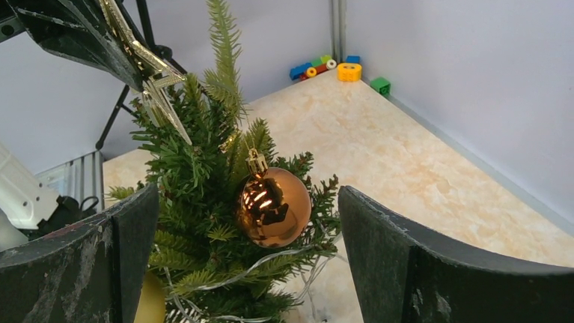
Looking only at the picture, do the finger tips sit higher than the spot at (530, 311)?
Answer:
Yes.
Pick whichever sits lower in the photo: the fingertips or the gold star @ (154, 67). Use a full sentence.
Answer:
The fingertips are lower in the photo.
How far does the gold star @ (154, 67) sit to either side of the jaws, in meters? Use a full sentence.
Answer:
The left/right displacement of the gold star @ (154, 67) relative to the tool tip is 0.045 m left.
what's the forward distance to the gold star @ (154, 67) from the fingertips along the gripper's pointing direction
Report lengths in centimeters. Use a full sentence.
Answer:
Counting only the direction the gripper points, the gold star @ (154, 67) is ahead of the jaw tips by 5.0 cm.
